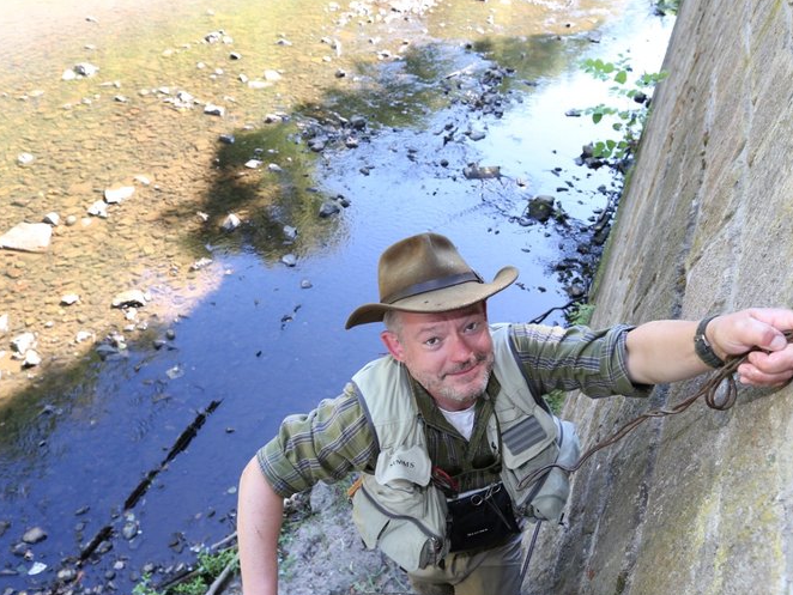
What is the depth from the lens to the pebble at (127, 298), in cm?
590.2
